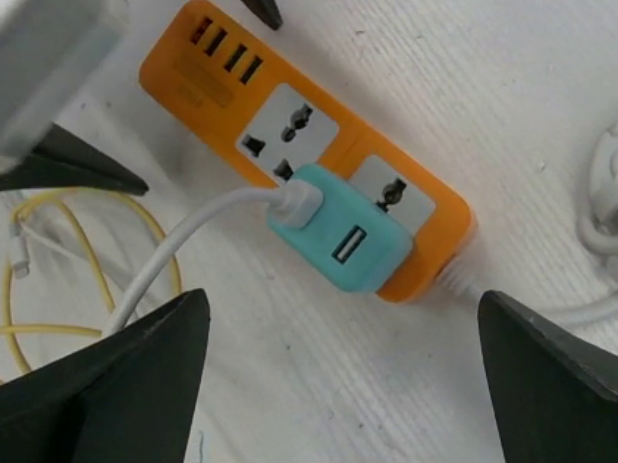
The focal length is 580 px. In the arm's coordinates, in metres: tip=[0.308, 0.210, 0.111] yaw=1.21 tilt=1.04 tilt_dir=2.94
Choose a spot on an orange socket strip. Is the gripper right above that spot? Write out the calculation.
Orange socket strip: at (216, 78)
Spot straight below the gripper: (405, 310)
Error right in the image ≈ -0.074 m
Error up in the image ≈ 0.097 m
Image right, in the arm's axes = (cos(yaw), sin(yaw)) = (cos(1.21), sin(1.21)) = (0.353, 0.936)
Image up, in the arm's axes = (-sin(yaw), cos(yaw)) = (-0.936, 0.353)
Move = error right × image right + error up × image up = -0.074 × (0.353, 0.936) + 0.097 × (-0.936, 0.353) = (-0.117, -0.035) m
Target = tip + move = (0.308, 0.210) + (-0.117, -0.035) = (0.191, 0.175) m
Length of the move = √((-0.117)² + (-0.035)²) = 0.122 m
Lined up (within 0.02 m)? 0.122 ≥ 0.02, so no
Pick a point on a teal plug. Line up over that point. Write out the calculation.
Teal plug: at (351, 240)
Spot straight below the gripper: (405, 310)
Error right in the image ≈ -0.009 m
Error up in the image ≈ 0.023 m
Image right, in the arm's axes = (cos(yaw), sin(yaw)) = (cos(1.21), sin(1.21)) = (0.353, 0.936)
Image up, in the arm's axes = (-sin(yaw), cos(yaw)) = (-0.936, 0.353)
Move = error right × image right + error up × image up = -0.009 × (0.353, 0.936) + 0.023 × (-0.936, 0.353) = (-0.025, 0.000) m
Target = tip + move = (0.308, 0.210) + (-0.025, 0.000) = (0.283, 0.210) m
Length of the move = √((-0.025)² + 0.000²) = 0.025 m
Lined up before moving (within 0.02 m)? 0.025 ≥ 0.02, so no
